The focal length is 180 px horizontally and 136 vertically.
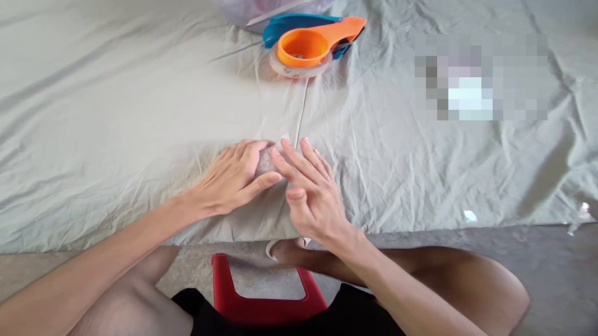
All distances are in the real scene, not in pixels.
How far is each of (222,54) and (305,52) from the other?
14.9 centimetres

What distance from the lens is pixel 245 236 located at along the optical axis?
264 millimetres

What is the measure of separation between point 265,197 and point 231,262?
660 millimetres

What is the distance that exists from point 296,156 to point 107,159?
289 mm

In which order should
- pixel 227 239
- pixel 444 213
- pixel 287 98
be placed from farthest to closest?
pixel 444 213 > pixel 287 98 > pixel 227 239

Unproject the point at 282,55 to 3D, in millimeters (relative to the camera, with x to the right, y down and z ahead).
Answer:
(-24, -233, 274)

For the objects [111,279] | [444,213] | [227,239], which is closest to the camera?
[111,279]

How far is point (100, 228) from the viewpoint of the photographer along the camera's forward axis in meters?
0.187

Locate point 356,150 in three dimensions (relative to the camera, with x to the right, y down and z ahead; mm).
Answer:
(91, -41, 352)

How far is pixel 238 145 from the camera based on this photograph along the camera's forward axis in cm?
23.4

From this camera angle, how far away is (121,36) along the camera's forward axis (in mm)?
212

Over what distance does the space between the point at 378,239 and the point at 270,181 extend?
37.43 inches

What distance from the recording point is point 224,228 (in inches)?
9.92

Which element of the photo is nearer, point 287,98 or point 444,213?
point 287,98

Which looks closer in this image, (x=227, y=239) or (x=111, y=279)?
(x=111, y=279)

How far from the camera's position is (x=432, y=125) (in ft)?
1.358

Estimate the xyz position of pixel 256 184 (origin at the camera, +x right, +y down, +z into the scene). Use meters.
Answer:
(-0.049, 0.026, 0.208)

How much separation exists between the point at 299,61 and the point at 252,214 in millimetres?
324

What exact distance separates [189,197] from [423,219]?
37.7 centimetres

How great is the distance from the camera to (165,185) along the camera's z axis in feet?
0.746

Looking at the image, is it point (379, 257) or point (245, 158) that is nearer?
point (245, 158)

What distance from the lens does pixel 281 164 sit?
22.7 centimetres

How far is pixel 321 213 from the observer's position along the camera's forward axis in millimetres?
219
